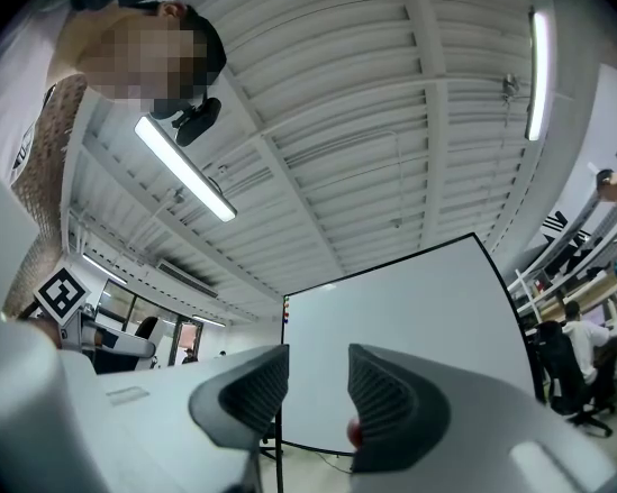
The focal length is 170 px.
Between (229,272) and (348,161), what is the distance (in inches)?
101.85

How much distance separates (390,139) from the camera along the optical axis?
143.8 centimetres

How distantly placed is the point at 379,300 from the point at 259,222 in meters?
1.917

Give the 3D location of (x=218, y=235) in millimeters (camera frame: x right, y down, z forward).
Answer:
(-1363, -184, 2436)

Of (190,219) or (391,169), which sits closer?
(391,169)

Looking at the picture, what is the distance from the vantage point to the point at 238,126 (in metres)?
1.354

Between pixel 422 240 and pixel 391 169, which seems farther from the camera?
pixel 422 240

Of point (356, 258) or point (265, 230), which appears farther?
point (356, 258)

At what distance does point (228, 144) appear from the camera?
1475mm

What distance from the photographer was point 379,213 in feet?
7.140

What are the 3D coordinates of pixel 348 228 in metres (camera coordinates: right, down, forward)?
(0.580, -0.263, 2.397)

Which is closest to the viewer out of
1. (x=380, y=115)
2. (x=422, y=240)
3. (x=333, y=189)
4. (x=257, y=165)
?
(x=380, y=115)

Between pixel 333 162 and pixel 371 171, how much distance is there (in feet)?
1.429

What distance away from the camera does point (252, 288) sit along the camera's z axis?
336.1 centimetres

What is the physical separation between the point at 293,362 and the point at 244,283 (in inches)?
105.66

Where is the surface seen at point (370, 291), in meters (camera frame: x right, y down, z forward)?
(0.322, 0.232, 0.828)

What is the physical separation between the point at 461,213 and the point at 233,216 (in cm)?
315.1

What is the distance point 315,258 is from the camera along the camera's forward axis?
2.946 metres

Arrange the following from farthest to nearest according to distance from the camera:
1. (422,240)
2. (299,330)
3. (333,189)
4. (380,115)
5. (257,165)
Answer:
1. (422,240)
2. (333,189)
3. (257,165)
4. (380,115)
5. (299,330)

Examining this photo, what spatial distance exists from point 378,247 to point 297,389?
248.0 centimetres

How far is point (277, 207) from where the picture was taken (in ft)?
6.836

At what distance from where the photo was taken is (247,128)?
1.219 meters

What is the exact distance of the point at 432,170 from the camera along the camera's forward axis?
5.076 feet
